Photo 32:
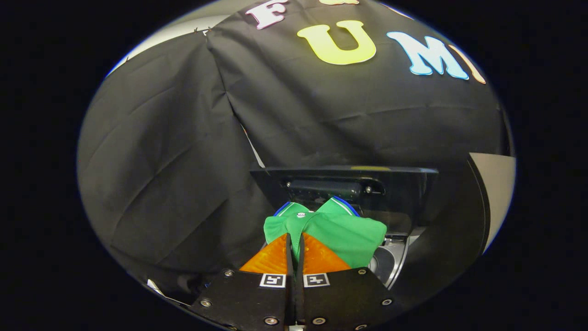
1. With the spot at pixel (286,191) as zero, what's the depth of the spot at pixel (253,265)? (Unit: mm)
-234 mm.
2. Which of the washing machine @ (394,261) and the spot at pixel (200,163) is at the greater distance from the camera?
The spot at pixel (200,163).
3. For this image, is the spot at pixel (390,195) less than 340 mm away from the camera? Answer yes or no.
Yes.
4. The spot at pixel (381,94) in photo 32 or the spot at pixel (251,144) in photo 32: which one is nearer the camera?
The spot at pixel (381,94) in photo 32.
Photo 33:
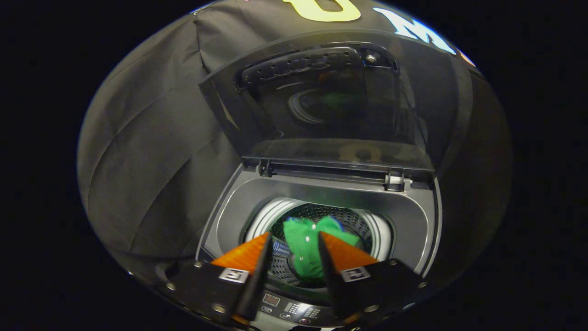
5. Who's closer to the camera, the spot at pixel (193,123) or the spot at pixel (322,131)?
The spot at pixel (322,131).
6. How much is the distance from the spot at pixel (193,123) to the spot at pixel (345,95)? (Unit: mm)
611 mm.
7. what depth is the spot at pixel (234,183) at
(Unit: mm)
307 mm.
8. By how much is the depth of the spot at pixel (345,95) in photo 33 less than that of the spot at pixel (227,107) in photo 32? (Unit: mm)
483 mm.
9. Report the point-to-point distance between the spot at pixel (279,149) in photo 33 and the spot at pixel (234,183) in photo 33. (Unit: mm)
135 mm.
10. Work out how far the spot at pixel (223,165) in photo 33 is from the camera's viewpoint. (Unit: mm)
642 mm.
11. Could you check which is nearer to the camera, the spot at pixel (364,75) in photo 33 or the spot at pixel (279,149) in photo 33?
The spot at pixel (364,75) in photo 33.
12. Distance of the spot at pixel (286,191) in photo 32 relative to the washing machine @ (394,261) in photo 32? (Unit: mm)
315 mm.
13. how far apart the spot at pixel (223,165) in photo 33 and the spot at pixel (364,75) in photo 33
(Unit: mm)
676 mm.
